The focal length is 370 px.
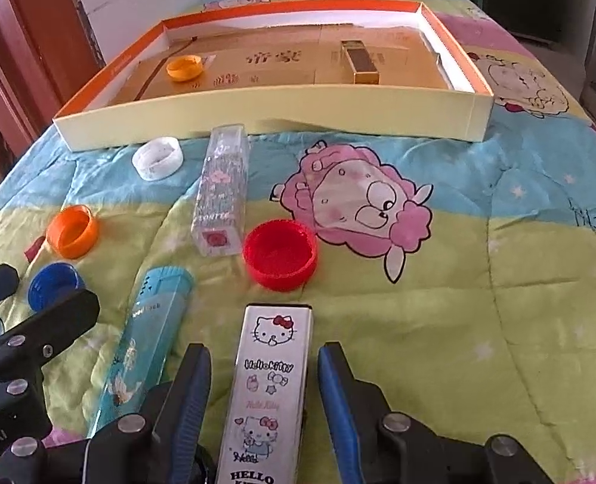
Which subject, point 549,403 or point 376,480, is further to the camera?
point 549,403

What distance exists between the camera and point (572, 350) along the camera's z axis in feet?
0.381

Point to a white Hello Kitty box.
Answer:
(265, 402)

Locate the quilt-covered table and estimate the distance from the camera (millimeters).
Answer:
(539, 259), 146 millimeters

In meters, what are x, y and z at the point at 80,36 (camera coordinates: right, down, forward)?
(-0.245, -0.244, 0.321)

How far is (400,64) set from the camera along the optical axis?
271 millimetres

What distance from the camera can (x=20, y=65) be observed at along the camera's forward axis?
0.277 m

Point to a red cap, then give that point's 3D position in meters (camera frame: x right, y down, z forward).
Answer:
(280, 253), at (-0.008, 0.005, 0.157)

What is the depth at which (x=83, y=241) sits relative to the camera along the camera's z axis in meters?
0.168

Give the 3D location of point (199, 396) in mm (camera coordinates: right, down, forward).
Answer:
(-28, 45, 97)

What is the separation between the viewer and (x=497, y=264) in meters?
0.147

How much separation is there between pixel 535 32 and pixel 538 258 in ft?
8.075

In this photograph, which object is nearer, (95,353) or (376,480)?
(376,480)

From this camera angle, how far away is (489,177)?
0.598 feet

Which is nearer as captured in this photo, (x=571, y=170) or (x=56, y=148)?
(x=571, y=170)

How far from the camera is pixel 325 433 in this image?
11.0 cm

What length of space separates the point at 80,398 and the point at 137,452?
0.082 m

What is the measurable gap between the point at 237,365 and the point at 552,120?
277mm

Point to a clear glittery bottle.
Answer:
[220,194]

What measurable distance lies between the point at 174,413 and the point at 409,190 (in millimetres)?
148

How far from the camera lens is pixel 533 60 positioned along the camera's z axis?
0.299 meters

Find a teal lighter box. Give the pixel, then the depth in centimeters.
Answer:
[145, 337], 12.8 centimeters
